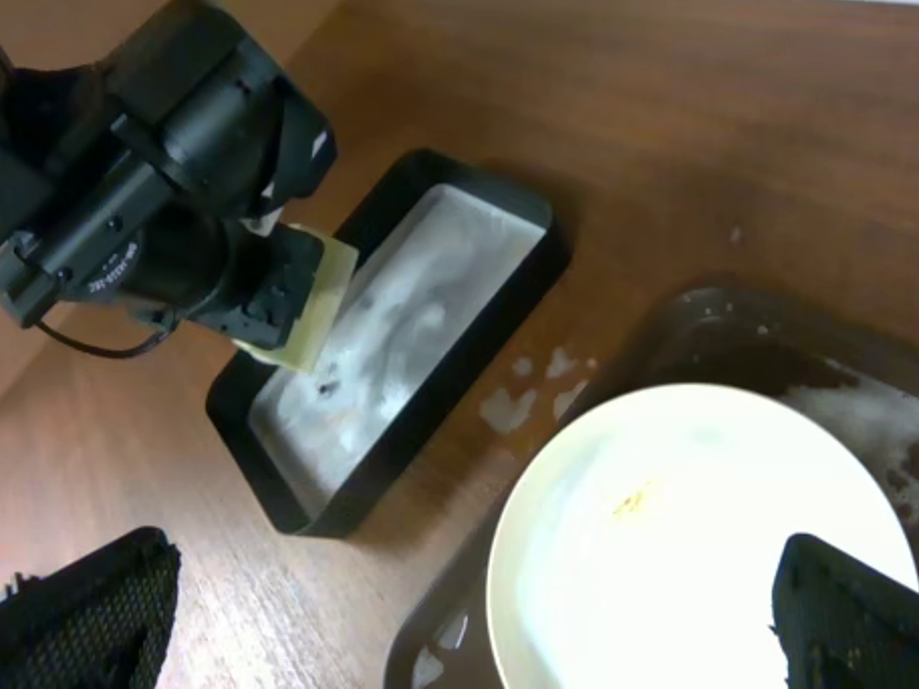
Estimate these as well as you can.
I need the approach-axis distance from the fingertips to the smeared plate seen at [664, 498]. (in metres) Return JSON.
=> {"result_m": 0.189}
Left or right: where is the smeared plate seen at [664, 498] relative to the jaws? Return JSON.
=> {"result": "right"}
